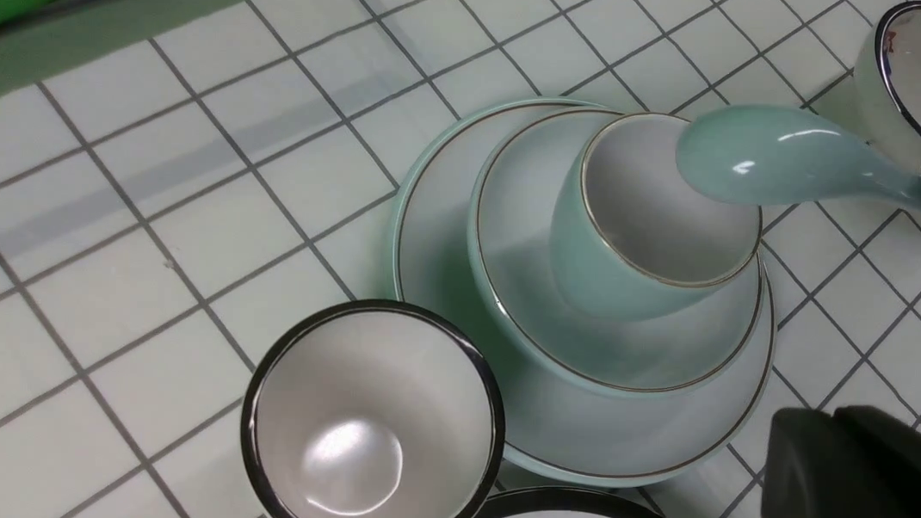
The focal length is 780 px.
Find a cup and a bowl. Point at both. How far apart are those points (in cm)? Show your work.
Cup: at (650, 243), depth ≈ 33.5 cm
Bowl: at (374, 424), depth ≈ 28.5 cm
Offset in the image plane ≈ 12.8 cm
Depth offset = 33.5 − 28.5 = 5.0 cm
Straight-line distance = √(offset in the image plane² + depth offset²) = √(12.8² + 5.0²) = 13.7 cm
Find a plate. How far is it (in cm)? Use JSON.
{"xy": [657, 355], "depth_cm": 32.4}
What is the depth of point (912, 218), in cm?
44.1
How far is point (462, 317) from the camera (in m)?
0.318
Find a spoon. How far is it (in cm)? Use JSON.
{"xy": [760, 153], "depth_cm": 26.8}
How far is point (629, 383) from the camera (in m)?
0.300
